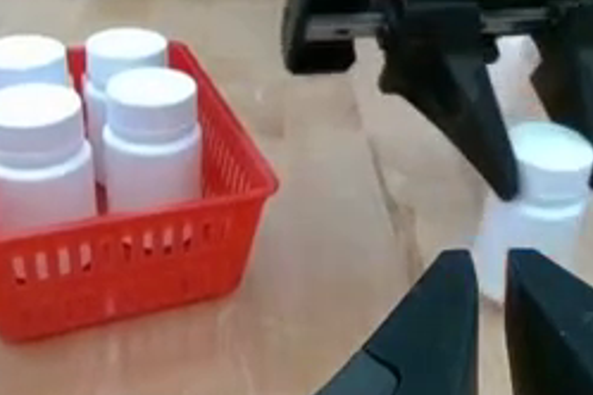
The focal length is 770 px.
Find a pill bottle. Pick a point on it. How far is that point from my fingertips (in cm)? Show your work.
Where the fingertips would meet: at (485, 272), depth: about 11.0 cm
Pill bottle: at (537, 222), depth: about 30.6 cm
Ahead = object depth - fingertip depth = 30.6 - 11.0 = 19.6 cm
Right of the fingertips: about 3.9 cm
Down from the fingertips: about 1.4 cm
Total distance = sqrt(ahead^2 + right^2 + down^2) = sqrt(19.6^2 + 3.9^2 + 1.4^2) = 20.0 cm
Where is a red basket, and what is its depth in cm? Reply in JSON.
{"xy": [117, 265], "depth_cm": 28.0}
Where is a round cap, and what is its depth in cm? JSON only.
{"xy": [553, 151], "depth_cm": 30.4}
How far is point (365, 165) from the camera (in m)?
0.427
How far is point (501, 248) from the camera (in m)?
0.317
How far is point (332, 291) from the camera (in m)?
0.331
